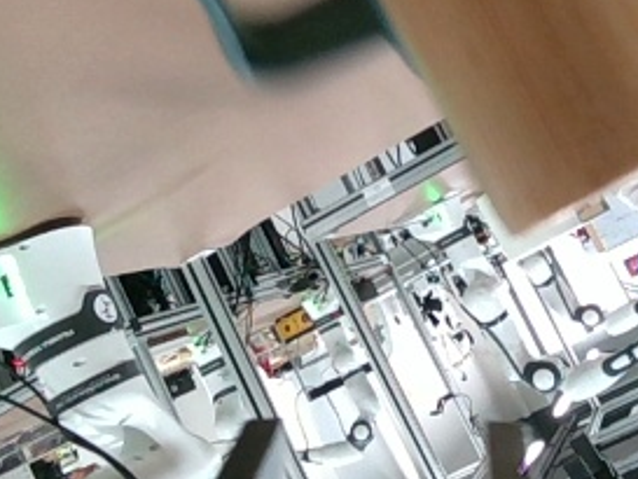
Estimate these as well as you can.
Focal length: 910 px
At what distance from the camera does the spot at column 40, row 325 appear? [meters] 1.134
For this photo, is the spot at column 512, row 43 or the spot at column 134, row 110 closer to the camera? spot at column 512, row 43
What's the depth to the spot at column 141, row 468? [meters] 1.158
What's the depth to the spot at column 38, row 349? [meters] 1.140
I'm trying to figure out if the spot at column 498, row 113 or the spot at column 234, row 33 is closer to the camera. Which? spot at column 498, row 113
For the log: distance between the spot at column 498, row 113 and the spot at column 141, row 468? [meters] 1.106
